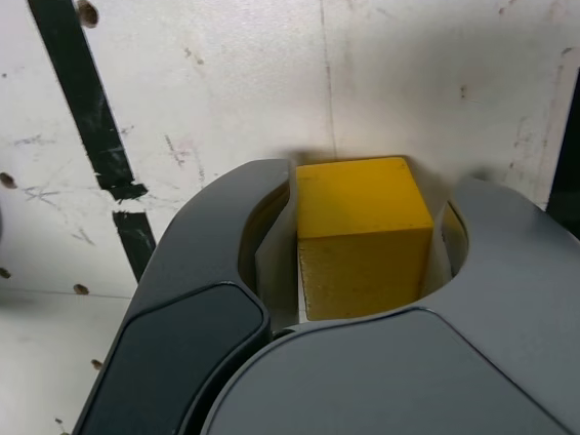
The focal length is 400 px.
**Question:** Along the viewing direction, how far away is the spot at pixel (x=259, y=6)?
**Answer:** Roughly 131 millimeters.

**Question:** Tell me how far it is between the spot at pixel (x=259, y=6) and the spot at pixel (x=150, y=238).
**Answer:** Roughly 117 millimeters.

**Question:** How far away from the viewer does the spot at pixel (x=378, y=301) sit?
**Answer:** Roughly 128 millimeters.

